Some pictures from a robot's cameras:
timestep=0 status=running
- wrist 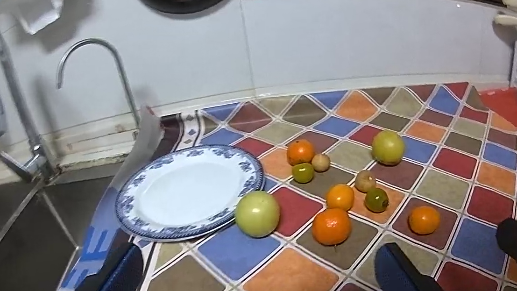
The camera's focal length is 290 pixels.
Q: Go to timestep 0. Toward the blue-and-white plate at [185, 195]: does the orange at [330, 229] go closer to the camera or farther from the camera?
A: Farther.
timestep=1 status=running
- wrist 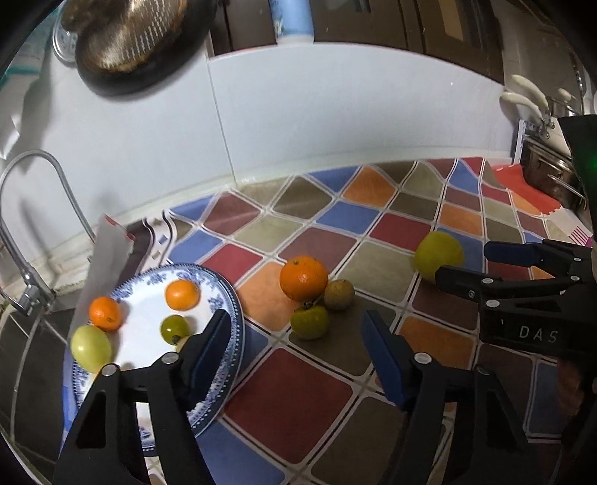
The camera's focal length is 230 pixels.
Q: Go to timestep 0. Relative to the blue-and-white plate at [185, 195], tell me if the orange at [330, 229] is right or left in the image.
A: Right.
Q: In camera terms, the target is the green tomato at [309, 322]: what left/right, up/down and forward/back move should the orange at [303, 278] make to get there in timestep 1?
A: Right by 0.4 centimeters, then down by 3.0 centimeters, then back by 2.4 centimeters.
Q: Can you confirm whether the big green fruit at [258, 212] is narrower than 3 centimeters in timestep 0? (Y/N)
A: N.
